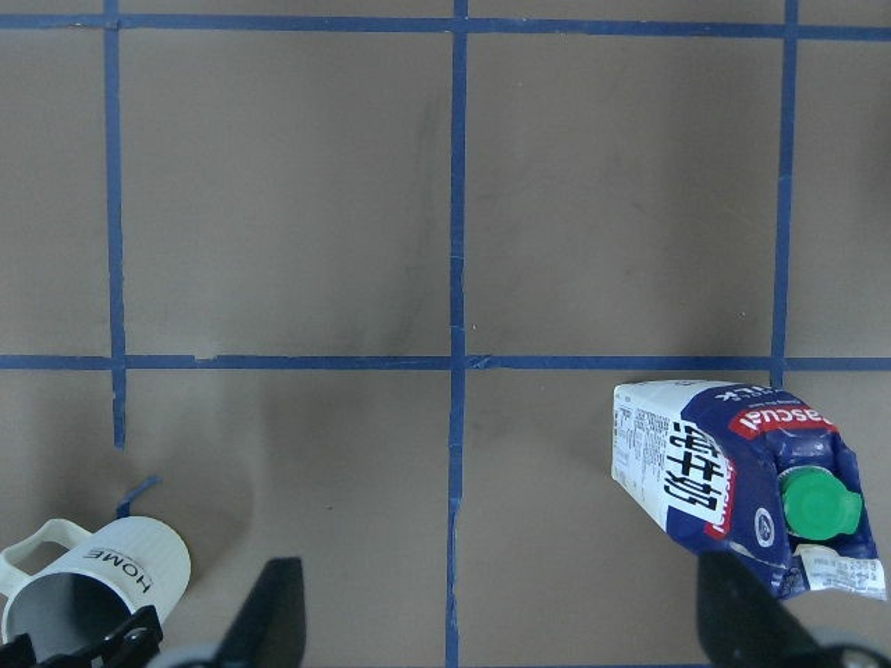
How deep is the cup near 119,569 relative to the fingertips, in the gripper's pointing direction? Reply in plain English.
The forward distance from the fingertips along the tool axis to the cup near 119,569 is 23.5 centimetres.

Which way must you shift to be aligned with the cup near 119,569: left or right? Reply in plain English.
Measured against the claw, the cup near 119,569 lies left.

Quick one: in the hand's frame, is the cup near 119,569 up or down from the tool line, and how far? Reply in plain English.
In the gripper's frame, the vertical correction needed to align with the cup near 119,569 is 11.2 centimetres down.

